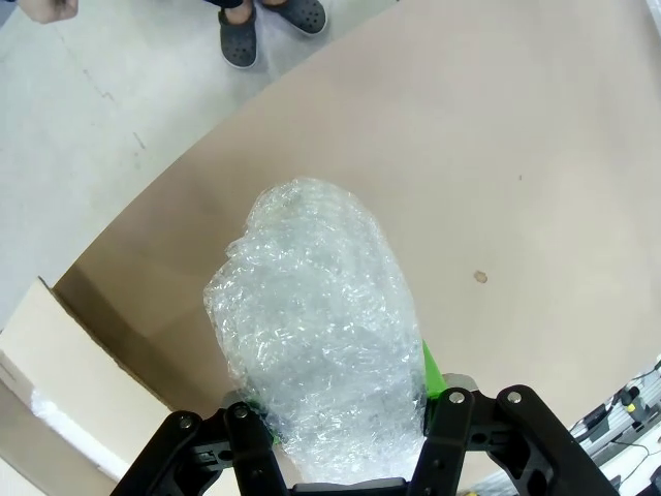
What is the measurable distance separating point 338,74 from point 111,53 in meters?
1.152

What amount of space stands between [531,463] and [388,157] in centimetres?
24.4

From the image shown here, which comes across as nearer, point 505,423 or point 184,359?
point 505,423

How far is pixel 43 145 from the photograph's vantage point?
1059mm

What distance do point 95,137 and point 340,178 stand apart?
1.183m

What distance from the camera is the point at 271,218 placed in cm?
11.1

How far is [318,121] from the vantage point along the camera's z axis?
272 millimetres

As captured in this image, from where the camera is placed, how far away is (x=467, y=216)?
12.08 inches

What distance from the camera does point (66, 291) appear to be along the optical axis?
12.62 inches

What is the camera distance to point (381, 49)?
251 millimetres

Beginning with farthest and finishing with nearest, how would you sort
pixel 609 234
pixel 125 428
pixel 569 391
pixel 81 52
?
pixel 81 52 → pixel 569 391 → pixel 609 234 → pixel 125 428

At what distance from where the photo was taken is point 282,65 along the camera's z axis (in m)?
1.040

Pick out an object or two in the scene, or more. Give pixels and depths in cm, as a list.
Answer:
- cardboard box (62, 372): 22.6 cm

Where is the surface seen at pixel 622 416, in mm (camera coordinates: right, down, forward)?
(758, 426, 684)

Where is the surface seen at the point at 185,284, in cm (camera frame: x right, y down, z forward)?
(-13.1, 2.9, 32.2)

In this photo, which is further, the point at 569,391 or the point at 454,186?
the point at 569,391

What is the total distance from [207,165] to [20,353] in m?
0.225

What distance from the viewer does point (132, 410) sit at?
238mm
